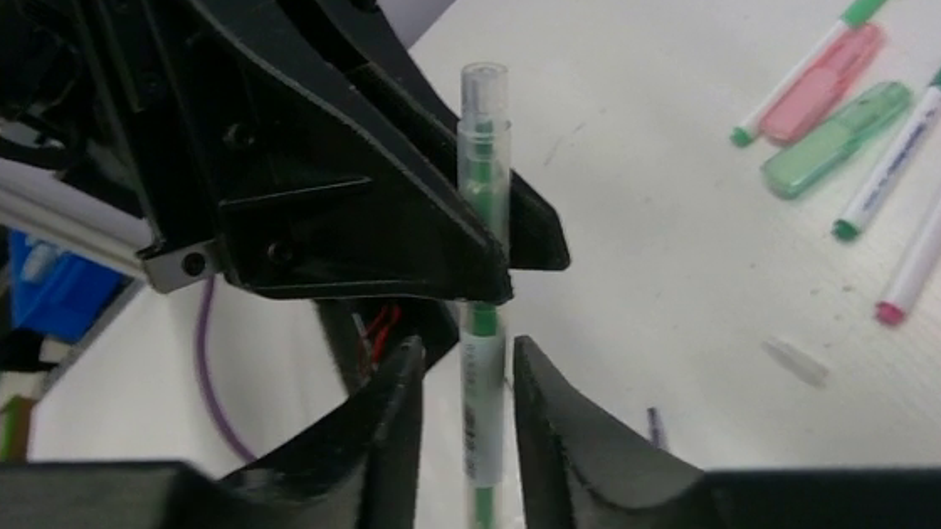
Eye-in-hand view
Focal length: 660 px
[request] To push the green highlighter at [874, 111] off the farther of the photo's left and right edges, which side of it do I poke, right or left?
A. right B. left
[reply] A
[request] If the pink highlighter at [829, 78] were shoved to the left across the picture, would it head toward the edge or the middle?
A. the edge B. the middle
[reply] B
